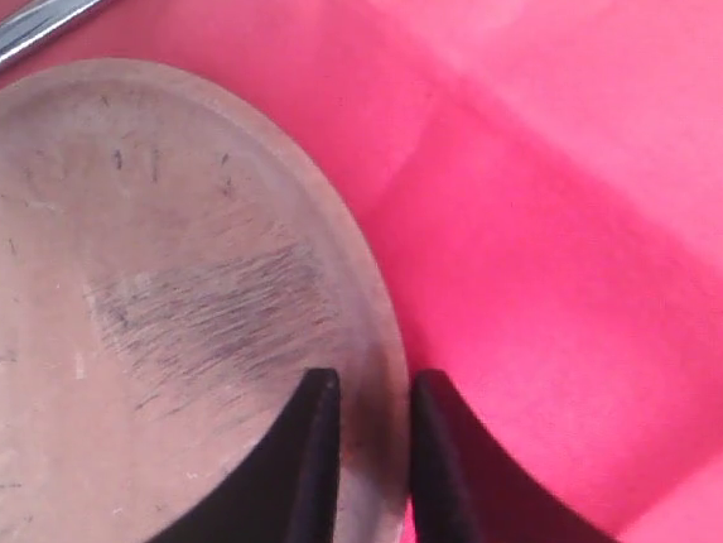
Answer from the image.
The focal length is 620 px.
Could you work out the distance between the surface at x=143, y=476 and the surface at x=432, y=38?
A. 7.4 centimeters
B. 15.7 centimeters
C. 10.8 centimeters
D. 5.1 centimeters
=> C.
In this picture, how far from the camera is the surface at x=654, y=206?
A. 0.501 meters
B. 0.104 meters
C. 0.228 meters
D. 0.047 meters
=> B.
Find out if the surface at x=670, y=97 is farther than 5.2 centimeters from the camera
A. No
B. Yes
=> B.
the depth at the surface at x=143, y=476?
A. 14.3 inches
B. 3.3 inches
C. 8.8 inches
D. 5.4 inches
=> D.
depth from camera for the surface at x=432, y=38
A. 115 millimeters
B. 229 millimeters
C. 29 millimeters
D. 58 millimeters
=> A.
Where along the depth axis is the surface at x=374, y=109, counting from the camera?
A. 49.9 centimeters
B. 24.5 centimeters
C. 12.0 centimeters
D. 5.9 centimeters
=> C.
